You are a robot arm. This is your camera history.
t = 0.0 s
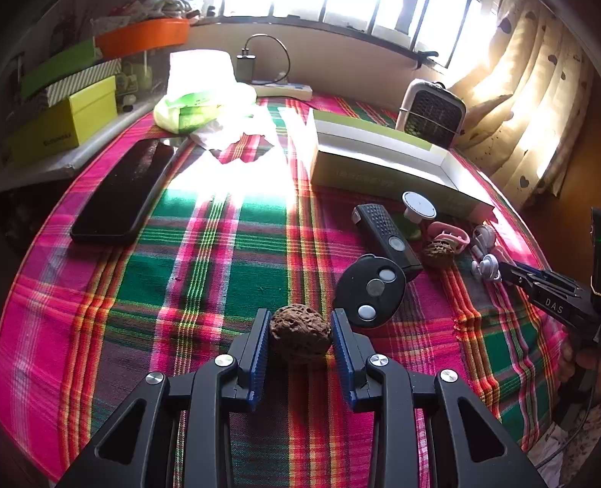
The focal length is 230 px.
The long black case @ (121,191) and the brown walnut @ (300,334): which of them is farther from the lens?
The long black case is further.
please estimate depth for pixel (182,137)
Maybe 248 millimeters.
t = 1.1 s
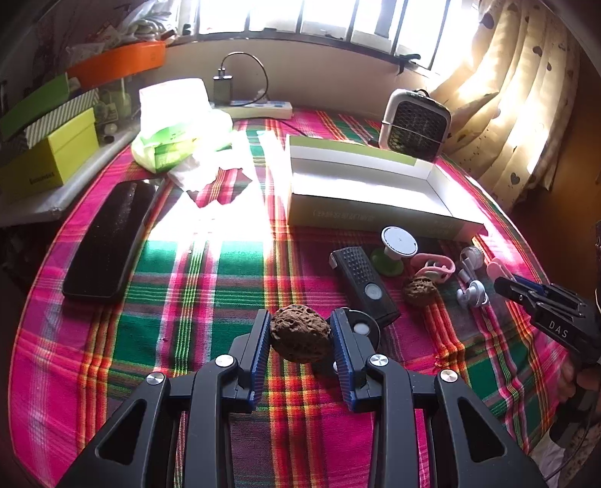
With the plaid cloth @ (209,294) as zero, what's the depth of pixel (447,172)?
Looks like 263 millimeters.
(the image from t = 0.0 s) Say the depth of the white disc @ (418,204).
Roughly 180 millimeters from the viewpoint.
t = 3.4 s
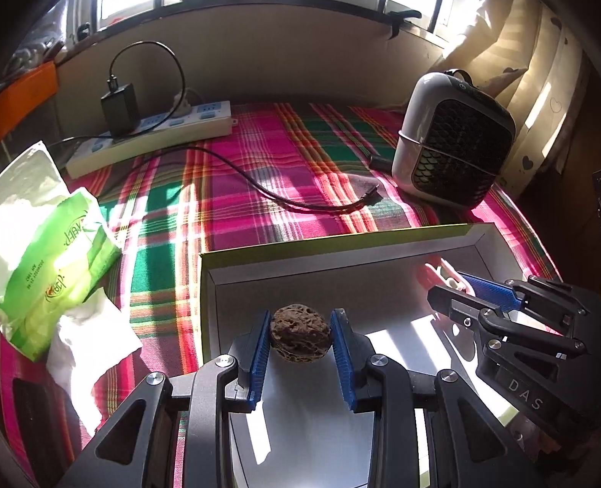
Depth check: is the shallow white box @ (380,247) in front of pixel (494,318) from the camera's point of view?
No
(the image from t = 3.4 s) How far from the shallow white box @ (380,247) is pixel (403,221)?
Roughly 65 millimeters in a straight line.
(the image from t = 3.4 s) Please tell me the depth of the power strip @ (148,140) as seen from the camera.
Somewhere near 225 millimeters.
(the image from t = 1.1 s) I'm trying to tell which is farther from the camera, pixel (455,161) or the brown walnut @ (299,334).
Pixel (455,161) is deeper.
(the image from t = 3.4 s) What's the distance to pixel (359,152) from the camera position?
Somewhere near 268 millimeters.
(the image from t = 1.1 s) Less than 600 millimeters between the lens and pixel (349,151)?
Yes
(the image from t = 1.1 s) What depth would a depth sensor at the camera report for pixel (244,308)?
About 157 millimeters.
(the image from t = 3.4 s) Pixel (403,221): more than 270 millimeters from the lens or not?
No
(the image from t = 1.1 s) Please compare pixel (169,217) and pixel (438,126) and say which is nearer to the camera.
The closer one is pixel (169,217).
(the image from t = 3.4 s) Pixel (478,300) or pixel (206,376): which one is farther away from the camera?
Pixel (478,300), by depth.
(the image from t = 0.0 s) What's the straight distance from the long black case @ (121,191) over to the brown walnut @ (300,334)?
About 192 millimeters, straight-line.
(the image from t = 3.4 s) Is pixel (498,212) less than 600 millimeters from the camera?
Yes
